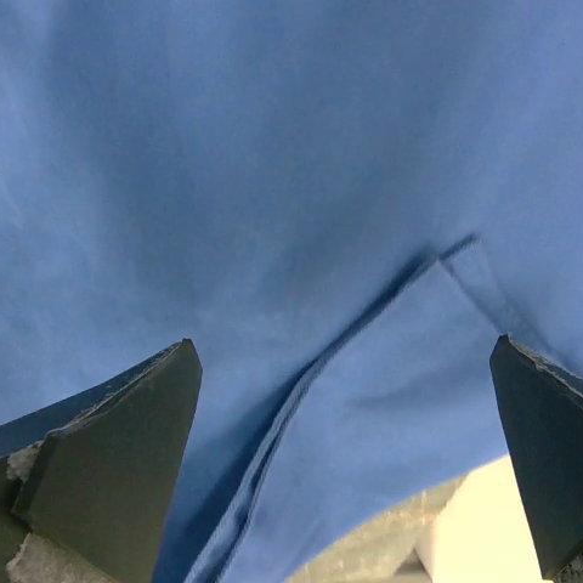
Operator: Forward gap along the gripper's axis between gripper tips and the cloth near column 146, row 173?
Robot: 25 mm.
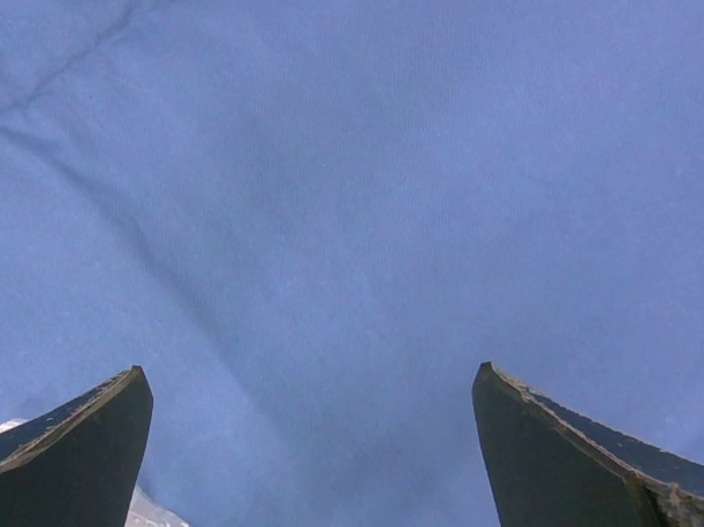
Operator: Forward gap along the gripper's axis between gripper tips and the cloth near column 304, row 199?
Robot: 126 mm.
